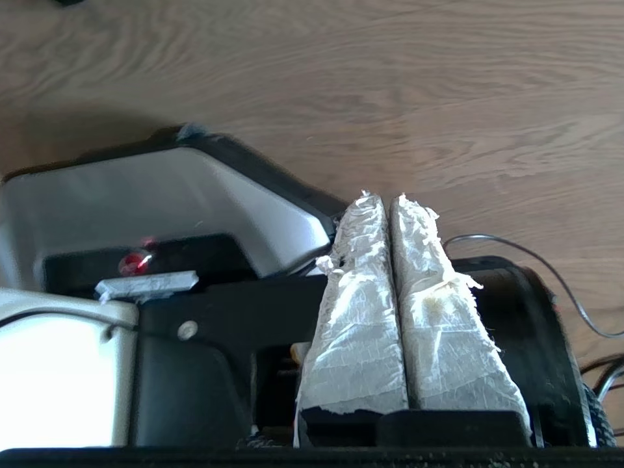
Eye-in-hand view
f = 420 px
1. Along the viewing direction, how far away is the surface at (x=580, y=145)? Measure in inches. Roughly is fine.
23in
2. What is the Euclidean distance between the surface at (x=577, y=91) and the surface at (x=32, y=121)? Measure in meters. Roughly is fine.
0.86m
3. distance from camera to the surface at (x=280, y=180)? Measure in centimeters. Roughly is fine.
48cm
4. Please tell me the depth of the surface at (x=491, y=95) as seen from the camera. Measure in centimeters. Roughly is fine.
57cm
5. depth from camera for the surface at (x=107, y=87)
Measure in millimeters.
697mm
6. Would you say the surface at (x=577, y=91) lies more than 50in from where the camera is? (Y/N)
N
